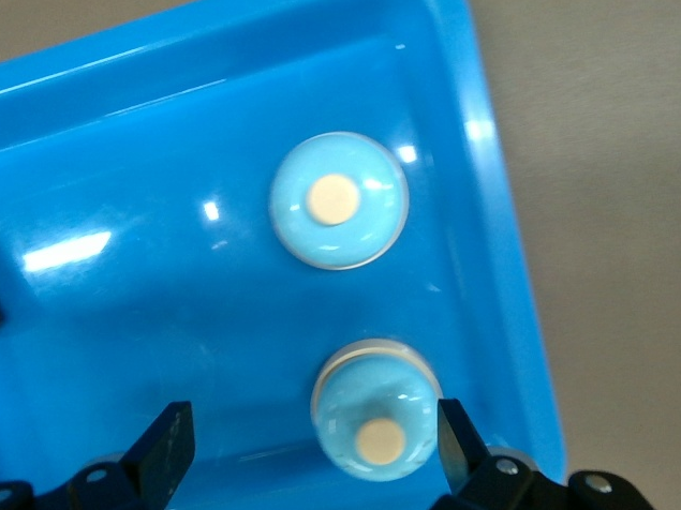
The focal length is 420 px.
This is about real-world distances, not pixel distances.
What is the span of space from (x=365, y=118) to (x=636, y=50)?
131 millimetres

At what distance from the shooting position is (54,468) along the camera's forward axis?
0.776 ft

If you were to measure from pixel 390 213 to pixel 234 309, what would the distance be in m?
0.099

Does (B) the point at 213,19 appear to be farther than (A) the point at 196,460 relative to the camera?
No

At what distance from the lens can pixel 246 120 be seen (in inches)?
8.13

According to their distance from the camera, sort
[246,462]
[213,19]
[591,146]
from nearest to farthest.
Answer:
[213,19] < [591,146] < [246,462]

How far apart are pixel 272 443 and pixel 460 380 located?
0.106 m

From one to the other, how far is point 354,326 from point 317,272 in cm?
3.3

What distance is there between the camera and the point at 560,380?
0.210m

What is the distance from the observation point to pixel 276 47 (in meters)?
0.192

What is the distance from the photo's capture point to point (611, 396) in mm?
210

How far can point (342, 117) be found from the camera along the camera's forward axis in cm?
20.2

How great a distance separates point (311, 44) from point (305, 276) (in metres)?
0.112

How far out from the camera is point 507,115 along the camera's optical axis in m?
0.200

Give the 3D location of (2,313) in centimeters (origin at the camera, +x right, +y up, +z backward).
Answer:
(-18.7, -3.2, -22.8)

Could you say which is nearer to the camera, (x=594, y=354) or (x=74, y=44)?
(x=74, y=44)

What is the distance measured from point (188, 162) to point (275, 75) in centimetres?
6.2

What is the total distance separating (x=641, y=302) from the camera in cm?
20.4

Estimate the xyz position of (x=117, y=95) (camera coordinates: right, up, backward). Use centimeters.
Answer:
(-10.8, 7.7, -20.0)

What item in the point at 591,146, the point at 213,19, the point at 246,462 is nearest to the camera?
the point at 213,19

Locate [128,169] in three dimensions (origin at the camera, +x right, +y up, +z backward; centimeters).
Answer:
(-11.0, 4.4, -21.4)

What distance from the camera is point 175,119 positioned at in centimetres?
20.9

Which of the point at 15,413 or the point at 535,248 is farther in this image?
the point at 15,413
